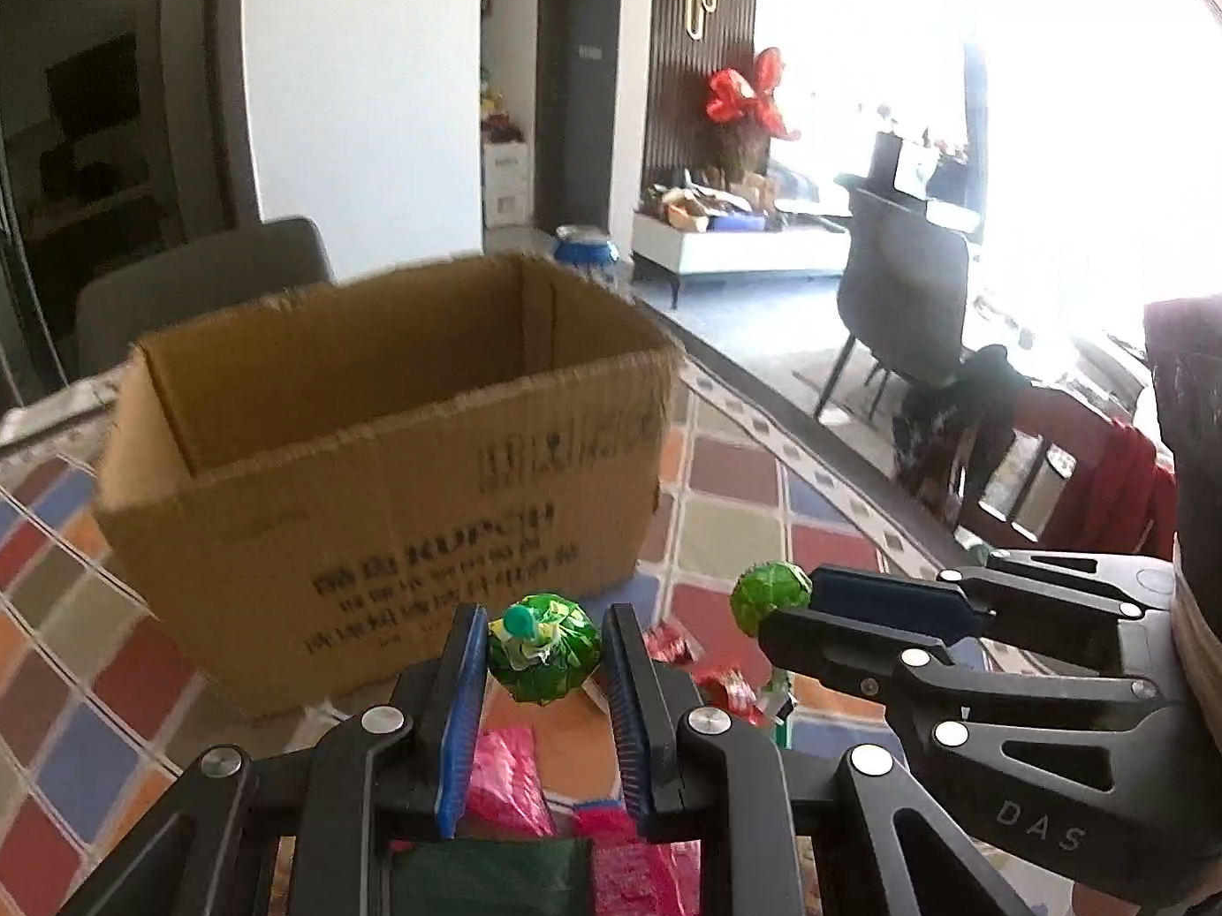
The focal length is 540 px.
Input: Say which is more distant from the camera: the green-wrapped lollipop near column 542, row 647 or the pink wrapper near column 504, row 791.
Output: the pink wrapper
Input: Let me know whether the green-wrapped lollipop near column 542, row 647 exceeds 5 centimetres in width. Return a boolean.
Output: false
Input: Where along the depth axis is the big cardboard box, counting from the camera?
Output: around 15.8 centimetres
